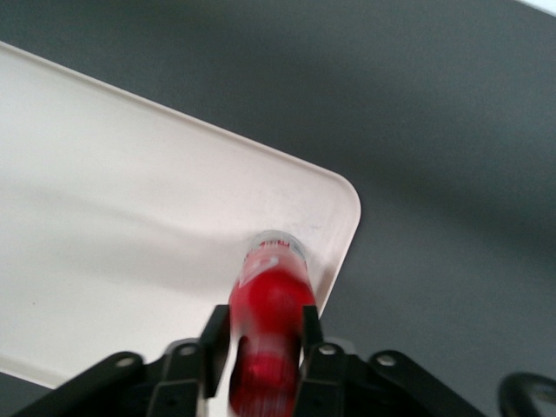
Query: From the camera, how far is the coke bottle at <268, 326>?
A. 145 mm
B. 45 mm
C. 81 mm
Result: A. 145 mm
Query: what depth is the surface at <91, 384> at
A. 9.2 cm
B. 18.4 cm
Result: A. 9.2 cm
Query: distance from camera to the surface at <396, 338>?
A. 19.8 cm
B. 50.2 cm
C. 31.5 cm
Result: C. 31.5 cm
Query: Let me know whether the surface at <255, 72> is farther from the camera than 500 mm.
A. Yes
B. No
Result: B. No
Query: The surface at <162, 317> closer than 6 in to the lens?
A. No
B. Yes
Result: A. No
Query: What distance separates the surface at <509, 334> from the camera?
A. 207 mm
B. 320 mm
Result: B. 320 mm
